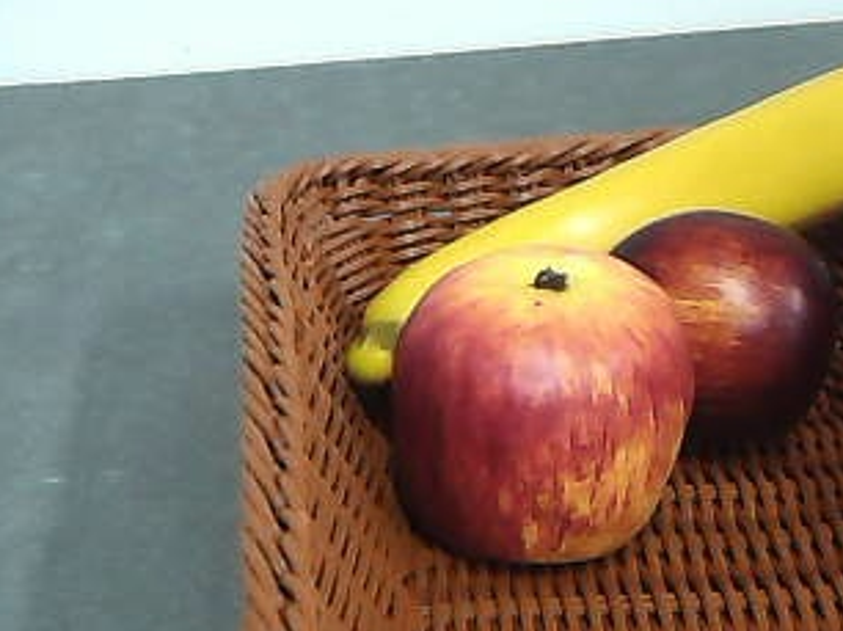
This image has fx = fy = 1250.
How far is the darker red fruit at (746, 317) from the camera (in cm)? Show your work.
Real size ≈ 5.7 cm
Endpoints: (706, 212), (785, 418)
Size in pixels = √((785 − 706)² + (418 − 212)²) = 221 px
Depth = focal length × real size ÷ size in pixels = 1250 × 5.7 ÷ 221 = 32.2 cm
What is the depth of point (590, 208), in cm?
36.3
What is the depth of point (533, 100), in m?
0.62
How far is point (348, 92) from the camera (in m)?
0.66
